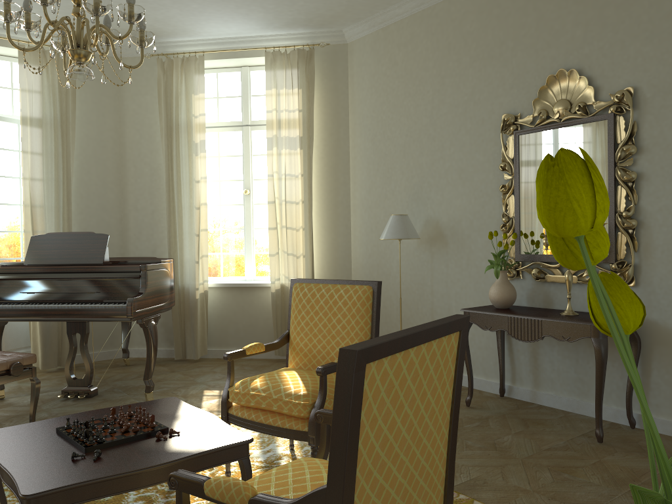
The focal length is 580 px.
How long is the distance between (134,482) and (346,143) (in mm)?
4826

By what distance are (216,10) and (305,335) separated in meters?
3.73

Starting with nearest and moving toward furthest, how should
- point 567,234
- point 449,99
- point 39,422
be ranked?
point 567,234, point 39,422, point 449,99

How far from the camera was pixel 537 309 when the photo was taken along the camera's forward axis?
14.5 ft

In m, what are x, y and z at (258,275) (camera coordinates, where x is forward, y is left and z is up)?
(6.92, 0.92, -0.28)

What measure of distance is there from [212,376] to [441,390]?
4.41 meters

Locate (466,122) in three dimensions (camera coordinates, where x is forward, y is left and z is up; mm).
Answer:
(5129, -1148, 1142)

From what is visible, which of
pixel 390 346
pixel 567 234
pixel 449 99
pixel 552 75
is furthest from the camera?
pixel 449 99

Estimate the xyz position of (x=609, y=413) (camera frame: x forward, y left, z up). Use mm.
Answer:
(4150, -1949, -1149)

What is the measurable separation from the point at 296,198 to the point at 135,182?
197 centimetres

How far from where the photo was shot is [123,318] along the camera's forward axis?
453 cm

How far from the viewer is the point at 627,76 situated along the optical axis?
4.01 meters

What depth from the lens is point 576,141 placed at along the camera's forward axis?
4260 mm

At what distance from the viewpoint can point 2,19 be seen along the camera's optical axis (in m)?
2.63

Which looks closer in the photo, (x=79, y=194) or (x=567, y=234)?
(x=567, y=234)

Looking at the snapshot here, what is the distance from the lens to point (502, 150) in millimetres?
4815

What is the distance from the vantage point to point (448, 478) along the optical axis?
182 centimetres

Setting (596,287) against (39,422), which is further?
(39,422)

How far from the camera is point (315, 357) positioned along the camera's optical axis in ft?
11.4

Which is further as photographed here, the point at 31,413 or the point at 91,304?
the point at 91,304

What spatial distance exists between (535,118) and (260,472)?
3.30 metres

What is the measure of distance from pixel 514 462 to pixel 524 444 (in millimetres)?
338

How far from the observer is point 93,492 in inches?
81.9
